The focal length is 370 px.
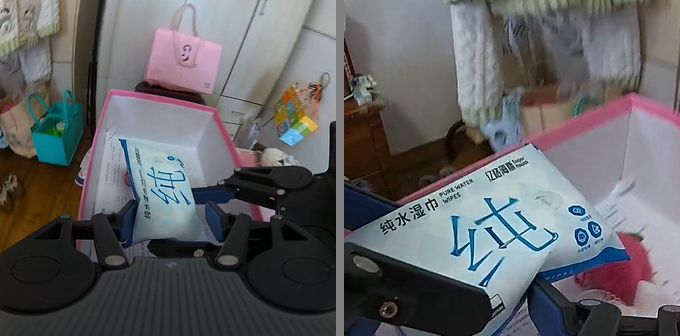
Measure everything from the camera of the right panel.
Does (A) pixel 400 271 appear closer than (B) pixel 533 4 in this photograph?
Yes

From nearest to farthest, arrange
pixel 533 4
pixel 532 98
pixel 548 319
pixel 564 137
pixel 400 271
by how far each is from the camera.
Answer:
pixel 400 271, pixel 548 319, pixel 564 137, pixel 533 4, pixel 532 98

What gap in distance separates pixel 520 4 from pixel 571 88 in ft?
1.240

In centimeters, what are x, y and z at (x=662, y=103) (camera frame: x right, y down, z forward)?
(48.3, -20.9, 112.4)

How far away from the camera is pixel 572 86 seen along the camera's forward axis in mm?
1133

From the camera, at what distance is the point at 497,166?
0.180 metres

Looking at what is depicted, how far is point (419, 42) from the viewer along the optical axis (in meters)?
1.361

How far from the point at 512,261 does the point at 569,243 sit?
0.027 m

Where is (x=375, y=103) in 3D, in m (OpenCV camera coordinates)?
(-0.382, -0.190, 1.016)

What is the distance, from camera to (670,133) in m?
0.301

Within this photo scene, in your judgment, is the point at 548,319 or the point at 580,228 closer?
the point at 548,319

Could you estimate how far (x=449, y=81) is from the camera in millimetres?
1502

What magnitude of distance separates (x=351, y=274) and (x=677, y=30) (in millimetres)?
1110

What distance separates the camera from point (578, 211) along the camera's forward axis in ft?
0.548

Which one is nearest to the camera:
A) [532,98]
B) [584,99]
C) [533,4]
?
[533,4]

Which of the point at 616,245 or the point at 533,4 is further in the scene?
the point at 533,4

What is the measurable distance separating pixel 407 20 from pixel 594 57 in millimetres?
692

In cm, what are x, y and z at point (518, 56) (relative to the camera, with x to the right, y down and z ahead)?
(3.2, -43.3, 142.2)

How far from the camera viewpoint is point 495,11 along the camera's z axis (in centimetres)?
84.9

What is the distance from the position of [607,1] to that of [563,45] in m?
0.414

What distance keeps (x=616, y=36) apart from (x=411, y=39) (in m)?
0.748

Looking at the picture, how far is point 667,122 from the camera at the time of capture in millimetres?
300

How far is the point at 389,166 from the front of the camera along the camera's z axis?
1126 mm
